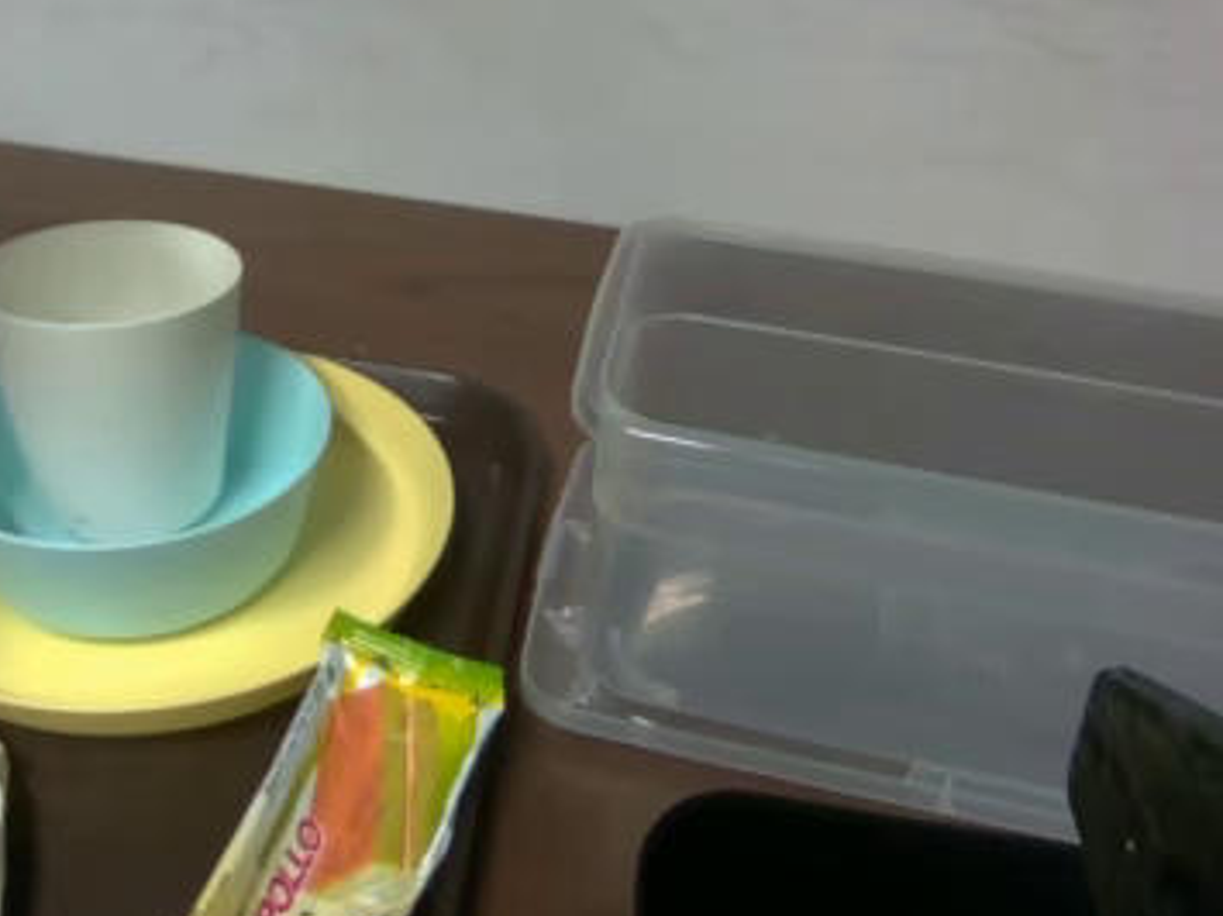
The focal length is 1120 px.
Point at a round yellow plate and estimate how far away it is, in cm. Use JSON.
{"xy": [63, 683], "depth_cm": 30.2}
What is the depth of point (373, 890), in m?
0.247
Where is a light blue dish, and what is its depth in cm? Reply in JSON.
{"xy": [84, 590], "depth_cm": 29.9}
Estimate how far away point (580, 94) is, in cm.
57.5
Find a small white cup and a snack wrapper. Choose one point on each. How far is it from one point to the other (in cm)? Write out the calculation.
Small white cup: at (146, 356), depth ≈ 29.6 cm
Snack wrapper: at (339, 848), depth ≈ 25.2 cm
Offset in the image plane ≈ 12.6 cm
Depth offset = 29.6 − 25.2 = 4.4 cm
Distance = √(offset in the image plane² + depth offset²) = √(12.6² + 4.4²) = 13.3 cm
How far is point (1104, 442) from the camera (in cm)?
36.4
